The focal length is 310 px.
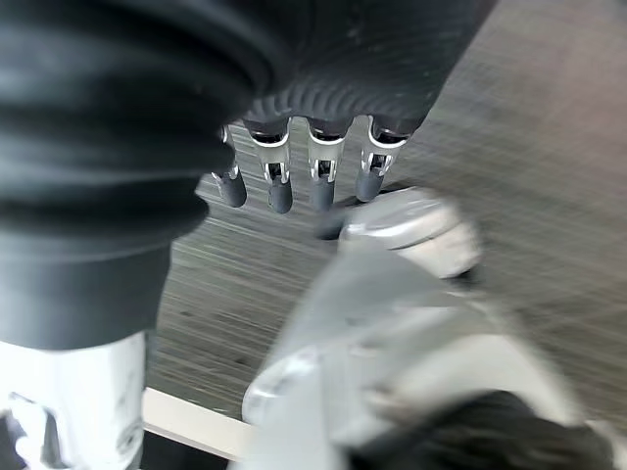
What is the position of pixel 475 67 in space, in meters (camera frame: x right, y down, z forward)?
(0.299, -0.311, 0.525)

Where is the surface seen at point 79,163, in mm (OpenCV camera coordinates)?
(-33, -13, 47)

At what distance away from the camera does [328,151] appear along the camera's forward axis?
164 millimetres

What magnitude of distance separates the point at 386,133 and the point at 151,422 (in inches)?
29.09

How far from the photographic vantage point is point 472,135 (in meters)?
0.547

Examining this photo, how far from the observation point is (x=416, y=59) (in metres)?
0.070

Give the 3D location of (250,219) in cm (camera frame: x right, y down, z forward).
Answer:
(-10.2, -6.3, 64.3)

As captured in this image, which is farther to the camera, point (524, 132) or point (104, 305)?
point (524, 132)

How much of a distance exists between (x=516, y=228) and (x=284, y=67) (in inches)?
25.57

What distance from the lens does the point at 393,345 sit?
173mm

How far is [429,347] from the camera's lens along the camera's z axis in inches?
6.58

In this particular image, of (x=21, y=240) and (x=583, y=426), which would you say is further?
(x=583, y=426)

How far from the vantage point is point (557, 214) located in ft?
1.827

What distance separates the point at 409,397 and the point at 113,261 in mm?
134

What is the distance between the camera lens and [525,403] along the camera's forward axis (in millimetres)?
141

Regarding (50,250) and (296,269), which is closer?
(50,250)

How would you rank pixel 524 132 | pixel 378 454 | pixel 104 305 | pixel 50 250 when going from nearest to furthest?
pixel 50 250
pixel 104 305
pixel 378 454
pixel 524 132

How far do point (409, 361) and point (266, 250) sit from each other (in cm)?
51.0

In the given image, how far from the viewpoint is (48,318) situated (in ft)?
0.250

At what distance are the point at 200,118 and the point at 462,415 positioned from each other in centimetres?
15.1

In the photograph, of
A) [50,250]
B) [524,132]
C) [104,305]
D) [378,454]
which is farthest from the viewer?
[524,132]

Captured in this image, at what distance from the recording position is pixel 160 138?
2.13 inches

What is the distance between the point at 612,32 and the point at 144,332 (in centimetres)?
77.9
